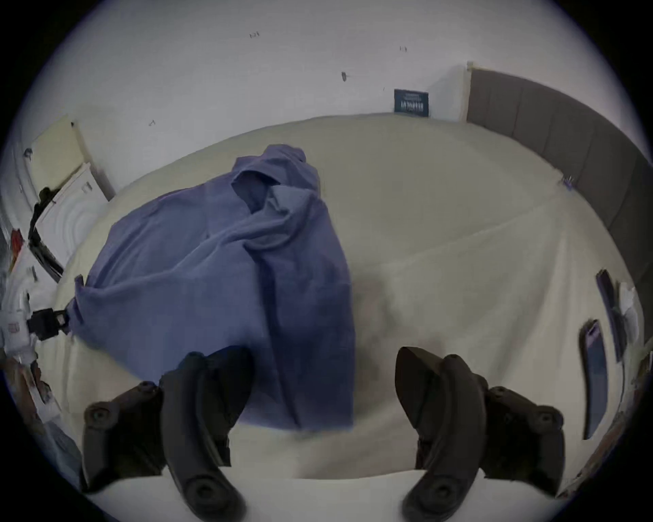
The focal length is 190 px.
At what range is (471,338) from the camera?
0.109 meters

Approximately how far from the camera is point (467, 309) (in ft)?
0.404

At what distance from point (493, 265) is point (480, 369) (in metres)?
0.101

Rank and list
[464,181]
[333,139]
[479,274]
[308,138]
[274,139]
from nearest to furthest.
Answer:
[479,274], [464,181], [333,139], [308,138], [274,139]

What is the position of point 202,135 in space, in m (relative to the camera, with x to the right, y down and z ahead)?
(-0.602, -0.616, 0.680)

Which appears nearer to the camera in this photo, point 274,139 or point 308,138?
point 308,138

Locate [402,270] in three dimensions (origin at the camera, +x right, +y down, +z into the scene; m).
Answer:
(0.063, 0.008, 0.153)

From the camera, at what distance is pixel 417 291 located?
14.0 centimetres

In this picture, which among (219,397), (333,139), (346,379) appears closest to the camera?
(219,397)

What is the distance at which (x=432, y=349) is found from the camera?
11.1cm

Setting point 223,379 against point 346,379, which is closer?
point 223,379

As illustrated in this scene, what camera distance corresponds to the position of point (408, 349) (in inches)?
3.68

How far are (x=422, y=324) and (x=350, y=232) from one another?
106 mm

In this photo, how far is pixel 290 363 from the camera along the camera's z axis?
0.361ft

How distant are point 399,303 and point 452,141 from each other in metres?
0.472

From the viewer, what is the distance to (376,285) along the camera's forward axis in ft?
0.483

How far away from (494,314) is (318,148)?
39.6cm

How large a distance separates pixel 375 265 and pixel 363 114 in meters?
0.761

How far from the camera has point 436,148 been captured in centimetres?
32.0

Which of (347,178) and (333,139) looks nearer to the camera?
(347,178)

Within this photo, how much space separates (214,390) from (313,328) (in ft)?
0.244

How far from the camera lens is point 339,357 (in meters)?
0.114

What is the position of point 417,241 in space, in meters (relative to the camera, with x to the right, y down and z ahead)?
(0.086, -0.019, 0.169)
